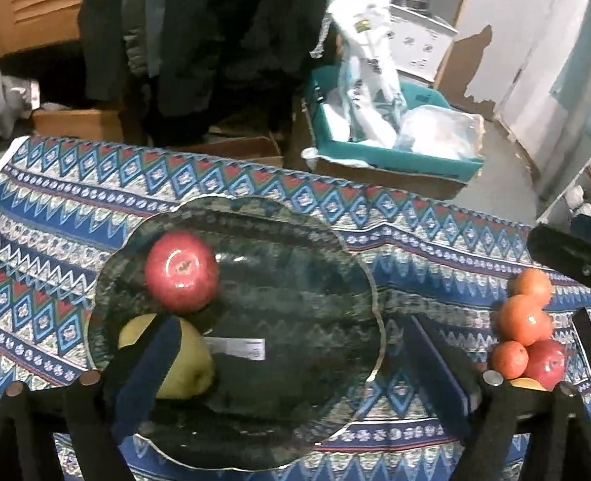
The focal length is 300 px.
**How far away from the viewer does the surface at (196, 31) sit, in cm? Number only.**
37.8

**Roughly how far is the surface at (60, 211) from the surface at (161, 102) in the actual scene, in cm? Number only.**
27.9

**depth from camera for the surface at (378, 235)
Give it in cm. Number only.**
33.0

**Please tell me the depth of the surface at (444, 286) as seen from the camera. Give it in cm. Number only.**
32.6

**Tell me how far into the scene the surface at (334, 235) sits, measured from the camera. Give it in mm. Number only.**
283

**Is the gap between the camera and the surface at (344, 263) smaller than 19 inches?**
Yes

